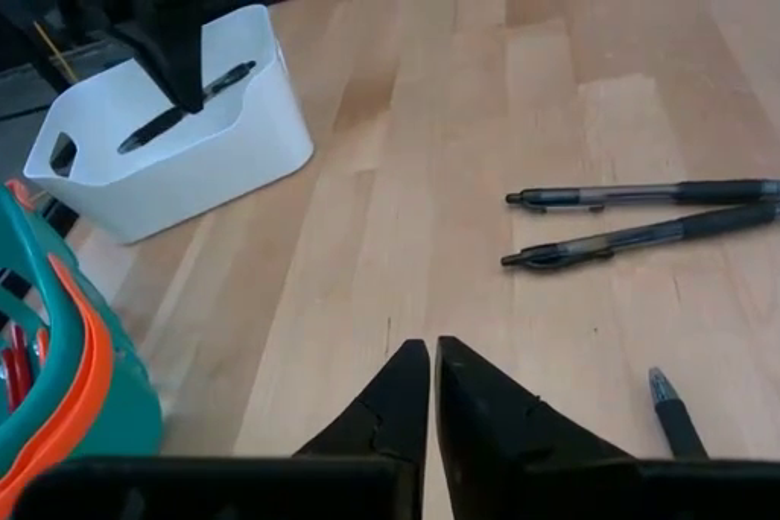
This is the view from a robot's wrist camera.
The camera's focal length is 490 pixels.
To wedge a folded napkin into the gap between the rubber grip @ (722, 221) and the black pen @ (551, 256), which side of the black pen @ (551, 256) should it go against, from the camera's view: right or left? right
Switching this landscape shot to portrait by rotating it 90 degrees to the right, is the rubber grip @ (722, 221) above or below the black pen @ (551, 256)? below
